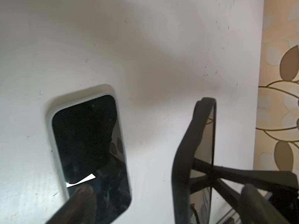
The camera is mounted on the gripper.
[request] Distance from the end of the fingers to the white-rimmed phone near (88, 152), please.
A. 31.6 cm B. 14.5 cm C. 68.6 cm D. 6.7 cm
[reply] B. 14.5 cm
